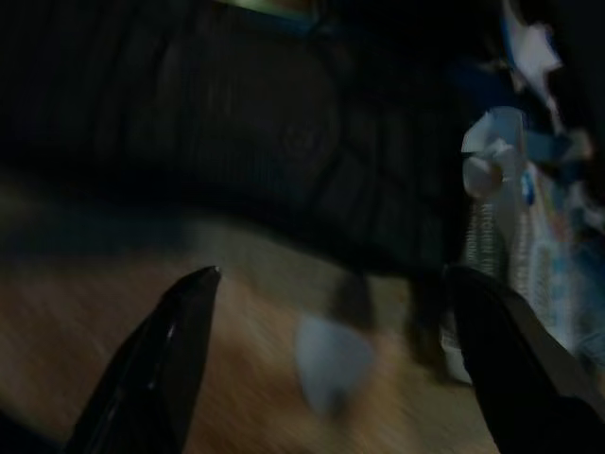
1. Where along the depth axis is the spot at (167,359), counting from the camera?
Around 70 mm
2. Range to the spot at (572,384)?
Around 64 mm
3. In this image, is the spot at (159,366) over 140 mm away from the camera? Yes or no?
No
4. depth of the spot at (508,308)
Around 78 mm
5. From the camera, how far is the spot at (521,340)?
Around 73 mm
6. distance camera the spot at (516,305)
Around 80 mm
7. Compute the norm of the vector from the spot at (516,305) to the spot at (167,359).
Around 71 mm
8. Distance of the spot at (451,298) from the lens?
Around 101 mm
